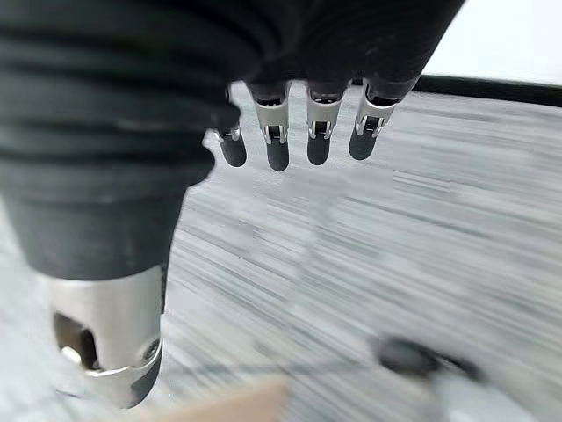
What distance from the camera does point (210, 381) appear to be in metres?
0.69

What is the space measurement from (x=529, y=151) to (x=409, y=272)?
361mm

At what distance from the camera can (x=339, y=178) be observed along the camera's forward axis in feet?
2.42

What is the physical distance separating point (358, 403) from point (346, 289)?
225mm

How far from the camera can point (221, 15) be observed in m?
0.05

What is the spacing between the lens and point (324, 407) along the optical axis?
57.6 cm

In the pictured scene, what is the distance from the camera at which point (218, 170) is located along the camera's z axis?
92.2 cm

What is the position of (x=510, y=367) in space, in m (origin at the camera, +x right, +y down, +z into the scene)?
(0.433, 0.257, 0.484)

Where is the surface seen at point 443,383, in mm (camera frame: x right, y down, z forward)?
(329, 300, 515)

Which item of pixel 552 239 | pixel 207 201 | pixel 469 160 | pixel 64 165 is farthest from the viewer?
pixel 207 201

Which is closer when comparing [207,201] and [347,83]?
[347,83]

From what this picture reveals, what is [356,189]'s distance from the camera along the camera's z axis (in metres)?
0.71

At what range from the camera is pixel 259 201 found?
813 millimetres

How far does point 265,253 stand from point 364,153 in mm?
580

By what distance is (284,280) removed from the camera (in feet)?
2.30

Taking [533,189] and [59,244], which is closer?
[59,244]

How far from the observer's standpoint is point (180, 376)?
0.73 m

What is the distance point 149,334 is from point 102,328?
0.053ft

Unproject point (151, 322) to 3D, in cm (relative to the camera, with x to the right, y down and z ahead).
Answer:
(-3.8, 3.3, 9.3)

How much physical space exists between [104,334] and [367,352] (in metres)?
0.61

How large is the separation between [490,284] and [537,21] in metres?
0.48

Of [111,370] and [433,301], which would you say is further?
[433,301]

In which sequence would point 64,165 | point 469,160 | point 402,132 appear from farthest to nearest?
point 402,132 → point 469,160 → point 64,165
